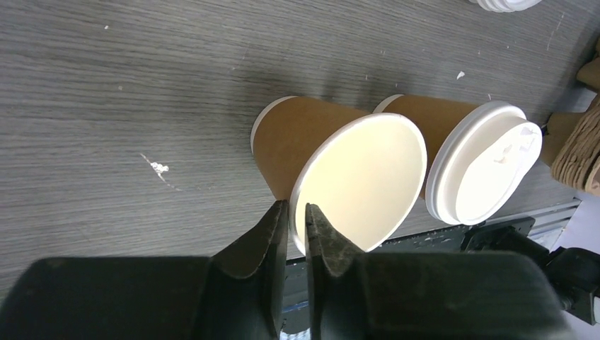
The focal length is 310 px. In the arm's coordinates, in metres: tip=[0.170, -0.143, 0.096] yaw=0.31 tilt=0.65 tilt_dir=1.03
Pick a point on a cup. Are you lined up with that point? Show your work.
Cup: at (318, 171)
Spot straight below the gripper: (271, 184)
Error right in the picture ≈ 0.010 m
Error up in the picture ≈ 0.020 m
Picture right, in the arm's axes = (cos(yaw), sin(yaw)) = (cos(0.31), sin(0.31)) = (0.952, 0.305)
Picture up, in the arm's axes = (-sin(yaw), cos(yaw)) = (-0.305, 0.952)
Move = error right × picture right + error up × picture up = 0.010 × (0.952, 0.305) + 0.020 × (-0.305, 0.952) = (0.003, 0.022) m
Goal = tip + move = (0.170, -0.143) + (0.003, 0.022) = (0.173, -0.121) m
Distance to move = √(0.003² + 0.022²) = 0.022 m
Lined up (within 0.02 m)? 0.022 ≥ 0.02, so no
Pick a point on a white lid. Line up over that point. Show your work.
White lid: at (488, 154)
Spot straight below the gripper: (271, 184)
Error right in the picture ≈ 0.123 m
Error up in the picture ≈ 0.010 m
Picture right, in the arm's axes = (cos(yaw), sin(yaw)) = (cos(0.31), sin(0.31)) = (0.952, 0.305)
Picture up, in the arm's axes = (-sin(yaw), cos(yaw)) = (-0.305, 0.952)
Move = error right × picture right + error up × picture up = 0.123 × (0.952, 0.305) + 0.010 × (-0.305, 0.952) = (0.114, 0.047) m
Goal = tip + move = (0.170, -0.143) + (0.114, 0.047) = (0.284, -0.096) m
Distance to move = √(0.114² + 0.047²) = 0.123 m
Lined up before the move (within 0.02 m)? 0.123 ≥ 0.02, so no
